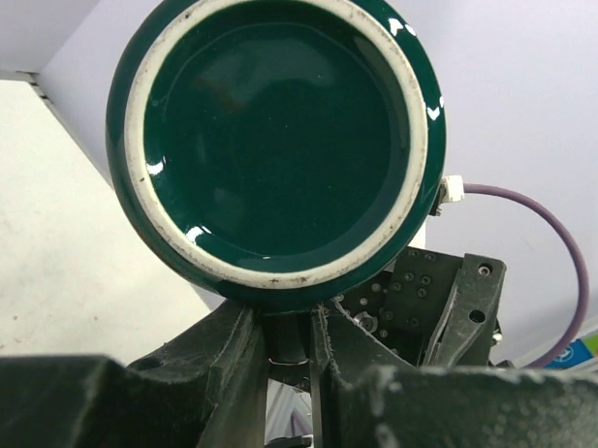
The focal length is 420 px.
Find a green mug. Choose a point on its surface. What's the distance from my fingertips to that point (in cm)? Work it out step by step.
Where the fingertips would meet: pixel (287, 285), depth ≈ 14.9 cm
Green mug: pixel (277, 104), depth ≈ 9.9 cm
Ahead = object depth - fingertip depth = 9.9 - 14.9 = -5.0 cm
Right of the fingertips ≈ -0.1 cm
Down from the fingertips ≈ -4.8 cm
Total distance = √(ahead² + right² + down²) = √((-5.0)² + (-0.1)² + (-4.8)²) = 6.9 cm
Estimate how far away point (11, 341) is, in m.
0.481
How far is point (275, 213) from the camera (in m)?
0.103
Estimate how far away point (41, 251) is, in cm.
57.9
